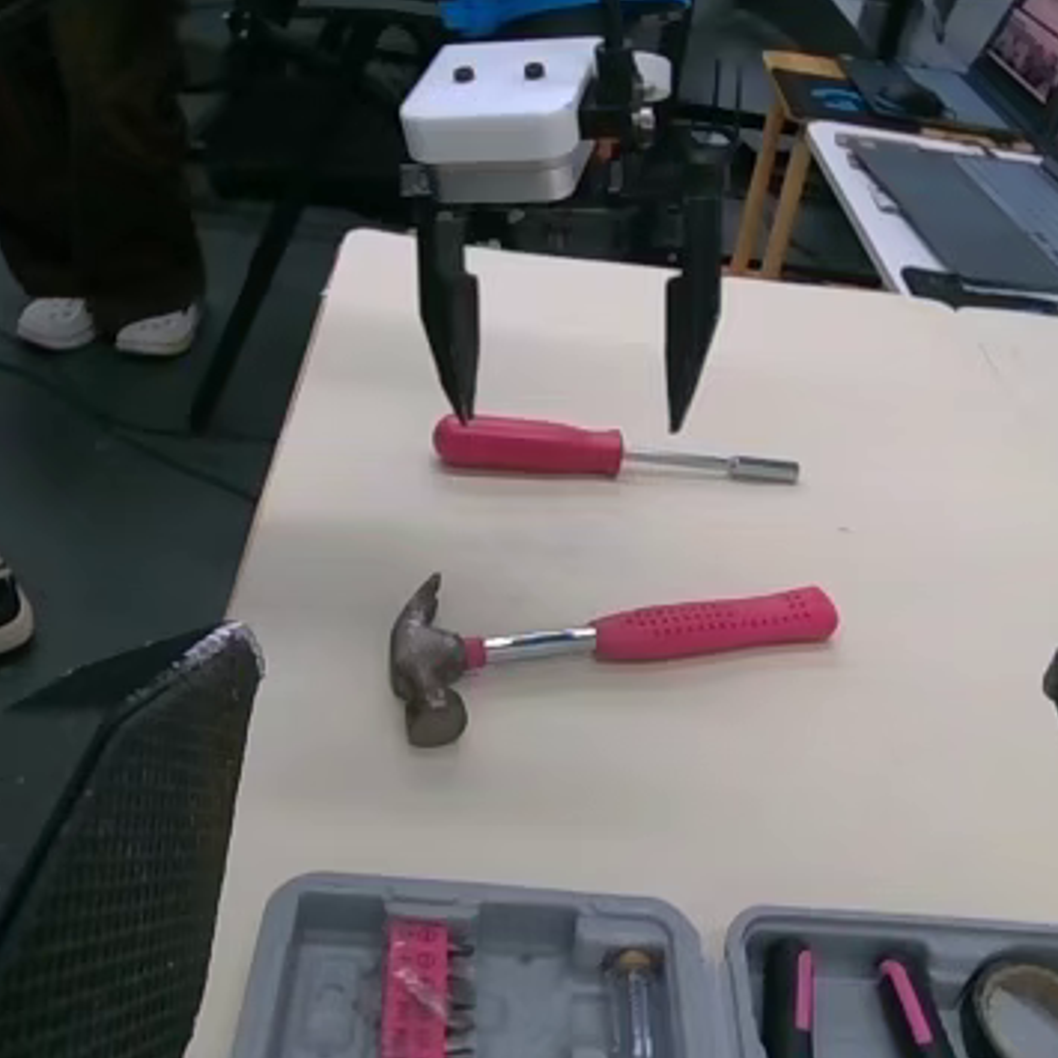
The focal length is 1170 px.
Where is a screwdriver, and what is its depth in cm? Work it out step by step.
Location: (490, 445)
Endpoints: (433, 440), (793, 462)
Apparent size = sqrt((793 - 433)**2 + (462 - 440)**2) = 361 px
Physical size ~ 17.4 cm
Distance = focal length * physical size / apparent size = 1170 * 17.4 / 361 = 56.4 cm
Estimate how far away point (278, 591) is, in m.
0.46
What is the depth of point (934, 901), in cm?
37.4
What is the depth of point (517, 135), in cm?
30.0
